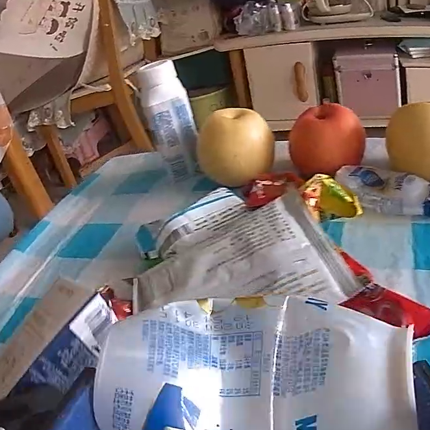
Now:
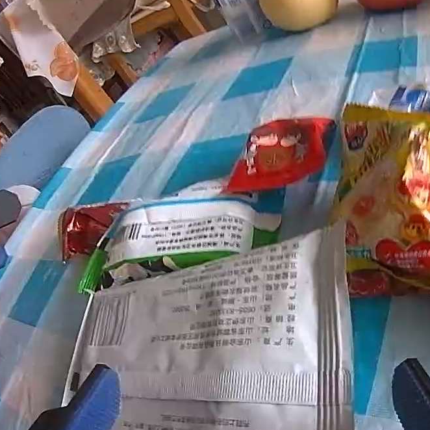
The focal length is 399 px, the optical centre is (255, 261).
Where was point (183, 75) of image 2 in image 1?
[110, 206]
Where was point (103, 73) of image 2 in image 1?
[34, 143]
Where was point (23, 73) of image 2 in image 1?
out of view
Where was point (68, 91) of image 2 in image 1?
out of view
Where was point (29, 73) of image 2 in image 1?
out of view
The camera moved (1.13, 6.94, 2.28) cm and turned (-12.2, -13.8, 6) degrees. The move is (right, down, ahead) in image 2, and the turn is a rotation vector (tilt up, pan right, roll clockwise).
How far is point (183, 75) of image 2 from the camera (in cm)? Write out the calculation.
In image 1: (110, 206)
Lens distortion: too large to triangulate
Depth by eye: about 41.6 cm
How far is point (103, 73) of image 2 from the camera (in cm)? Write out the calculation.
In image 1: (34, 143)
Lens distortion: too large to triangulate
Depth by eye: about 144.7 cm
